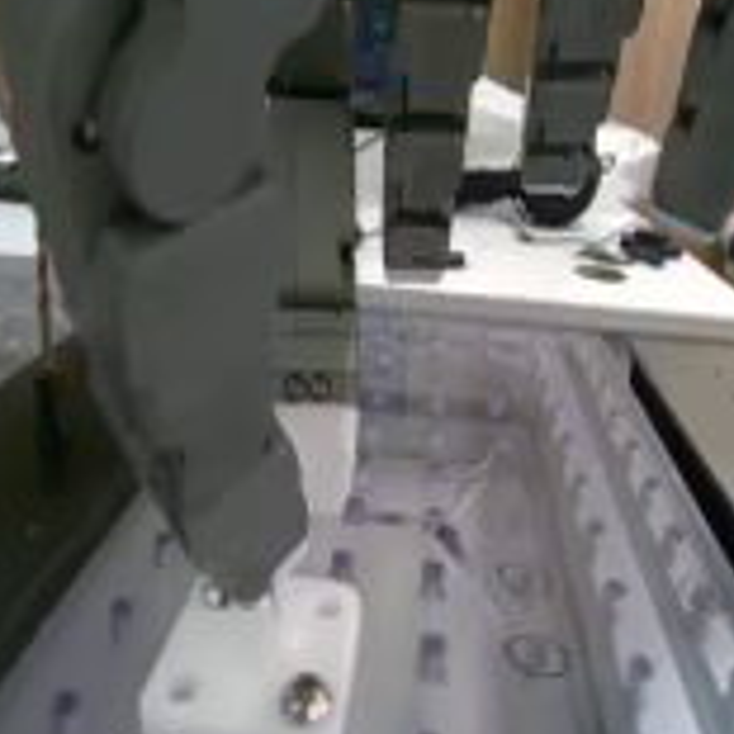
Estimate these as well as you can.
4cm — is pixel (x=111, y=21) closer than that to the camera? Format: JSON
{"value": false}
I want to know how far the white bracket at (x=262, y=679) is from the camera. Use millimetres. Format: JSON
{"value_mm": 134}
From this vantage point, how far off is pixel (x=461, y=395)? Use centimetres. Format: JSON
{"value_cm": 27.1}
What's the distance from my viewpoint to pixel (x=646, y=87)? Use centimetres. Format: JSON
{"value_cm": 229.7}
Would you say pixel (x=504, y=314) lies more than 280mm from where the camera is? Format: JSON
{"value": true}
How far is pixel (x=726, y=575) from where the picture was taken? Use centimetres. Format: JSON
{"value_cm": 17.4}
